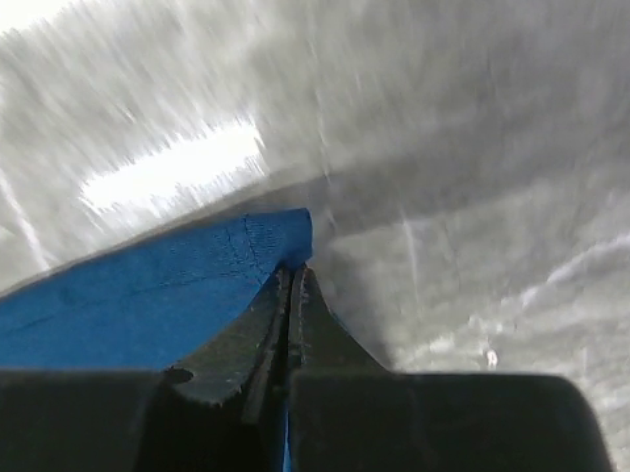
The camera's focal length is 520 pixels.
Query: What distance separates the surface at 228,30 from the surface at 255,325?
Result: Roughly 2.8 inches.
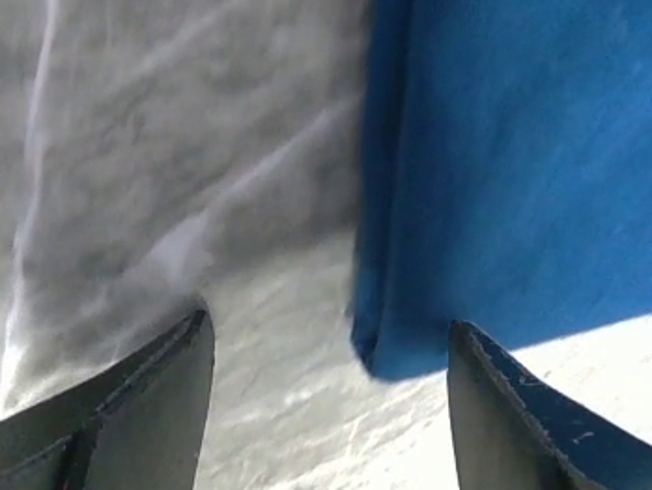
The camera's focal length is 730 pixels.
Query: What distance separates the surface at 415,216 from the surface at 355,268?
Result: Roughly 1.1 inches.
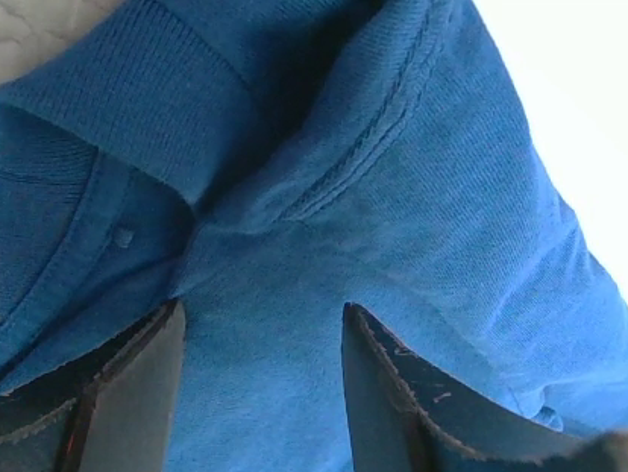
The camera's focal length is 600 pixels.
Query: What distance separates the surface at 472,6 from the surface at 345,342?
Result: Roughly 3.1 inches.
